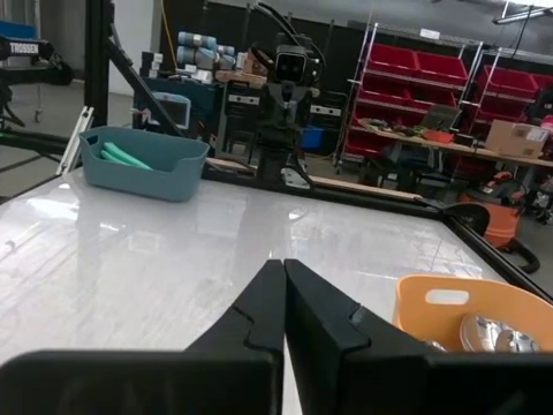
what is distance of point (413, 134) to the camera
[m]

Roughly 3.32m.

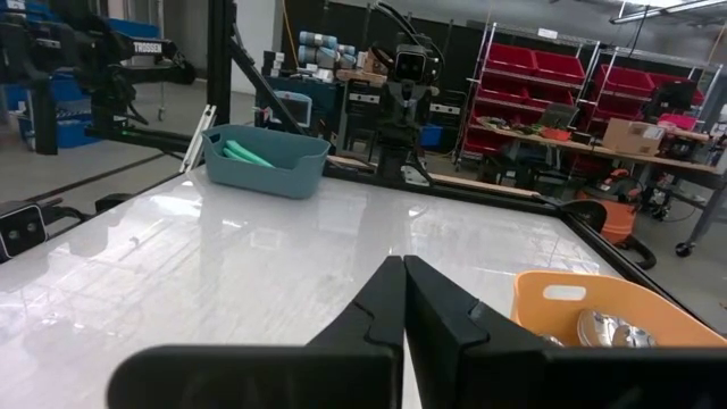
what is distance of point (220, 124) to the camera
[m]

Roughly 0.73m.

